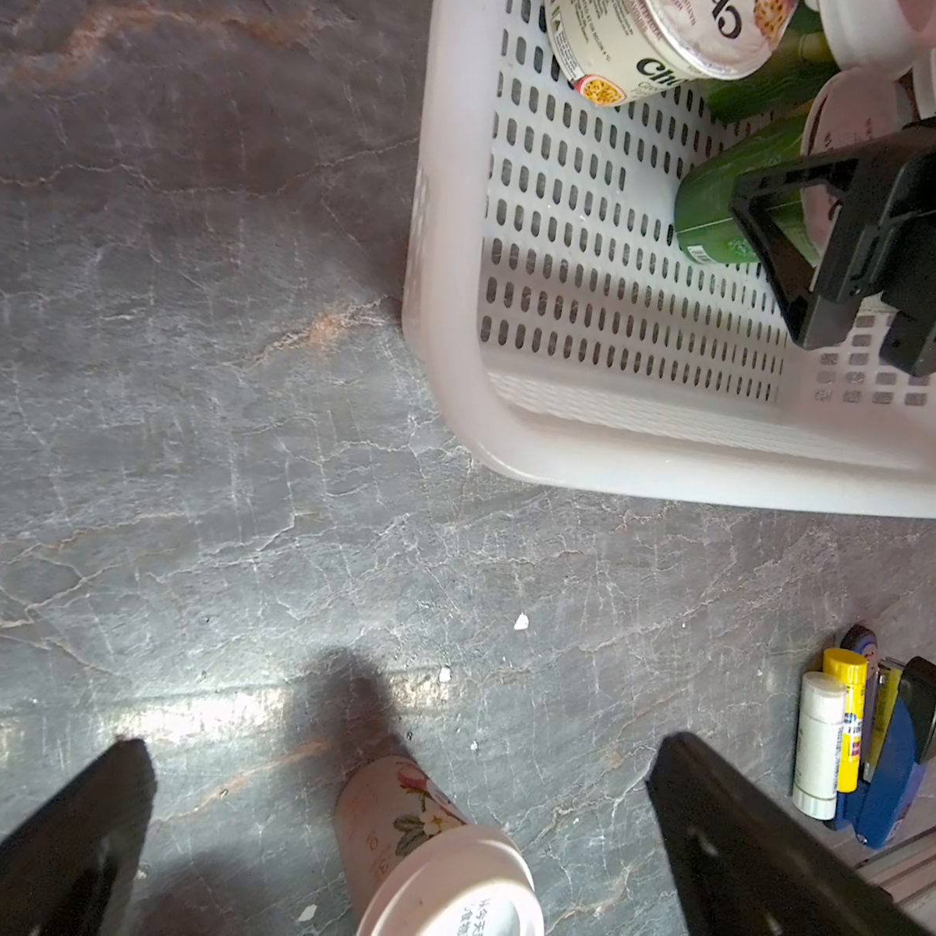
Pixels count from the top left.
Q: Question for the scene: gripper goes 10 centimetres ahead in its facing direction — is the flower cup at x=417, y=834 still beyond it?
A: no
